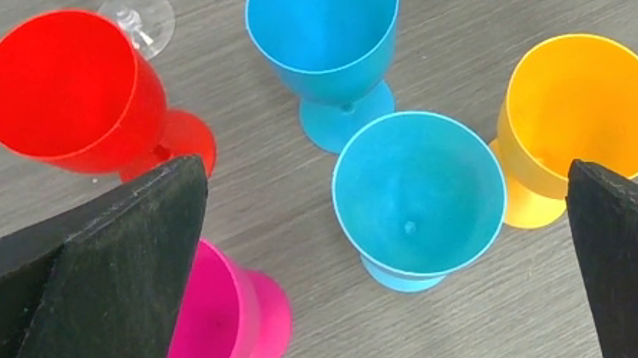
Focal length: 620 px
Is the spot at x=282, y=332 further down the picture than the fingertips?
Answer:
yes
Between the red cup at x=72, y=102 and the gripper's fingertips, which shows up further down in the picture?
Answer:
the gripper's fingertips
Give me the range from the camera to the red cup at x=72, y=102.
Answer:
~38.3 cm
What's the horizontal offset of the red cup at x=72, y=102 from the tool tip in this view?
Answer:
left 19.7 cm
